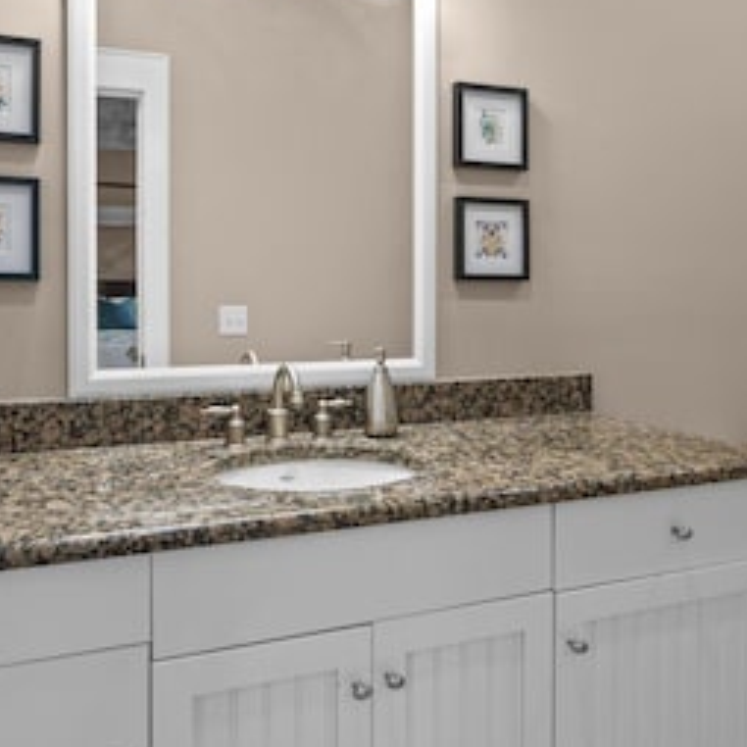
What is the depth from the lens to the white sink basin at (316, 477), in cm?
168.5
